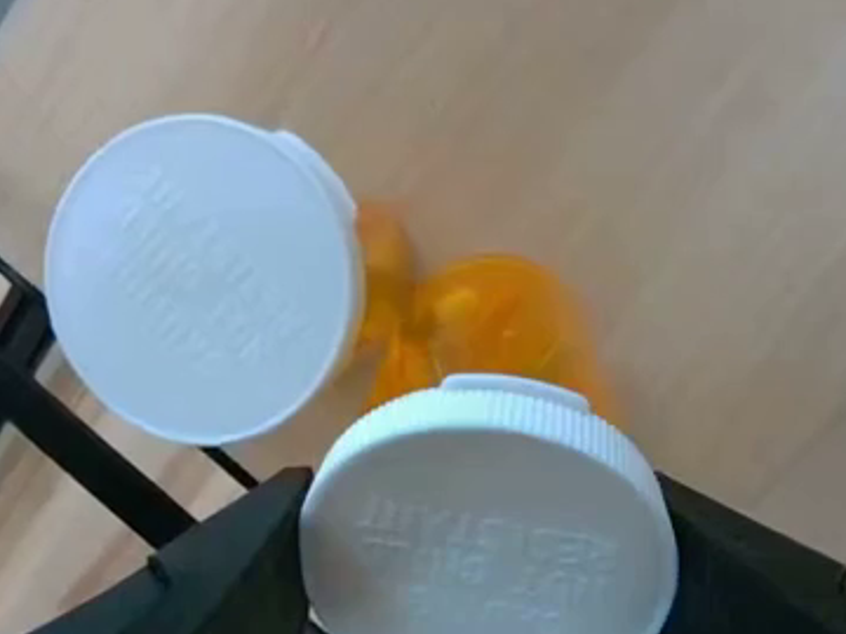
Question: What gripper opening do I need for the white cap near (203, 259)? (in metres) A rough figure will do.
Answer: 0.04 m

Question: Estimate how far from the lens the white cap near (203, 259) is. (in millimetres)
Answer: 99 mm

